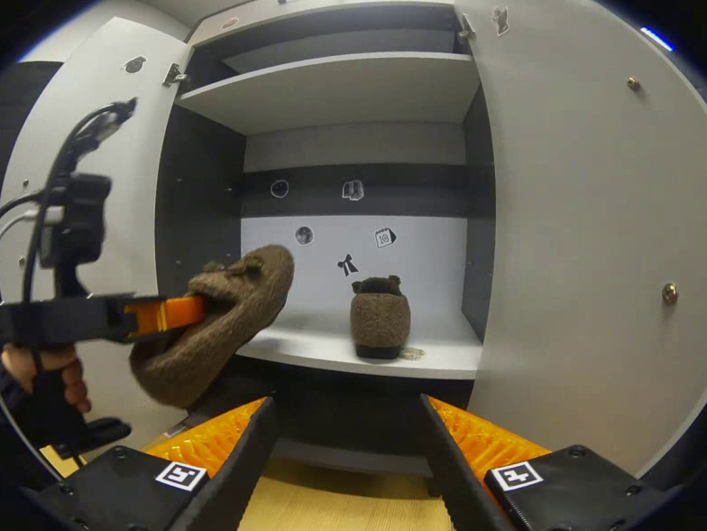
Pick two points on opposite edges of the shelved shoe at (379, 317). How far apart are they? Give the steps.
Physical size ≈ 7.2 cm
Opposite edges: (350, 317), (410, 317)
Size in the image = 410 − 350 = 60 px
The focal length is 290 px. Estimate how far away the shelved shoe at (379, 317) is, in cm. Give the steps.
Distance from the camera = focal length × physical size ÷ size in the image = 290 × 7.2 ÷ 60 = 34.8 cm
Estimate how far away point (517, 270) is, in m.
0.223
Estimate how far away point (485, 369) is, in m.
0.273
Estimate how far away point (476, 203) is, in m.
0.430
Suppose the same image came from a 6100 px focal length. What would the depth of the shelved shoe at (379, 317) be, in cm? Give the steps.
Distance from the camera = focal length × physical size ÷ size in the image = 6100 × 7.2 ÷ 60 = 732.0 cm
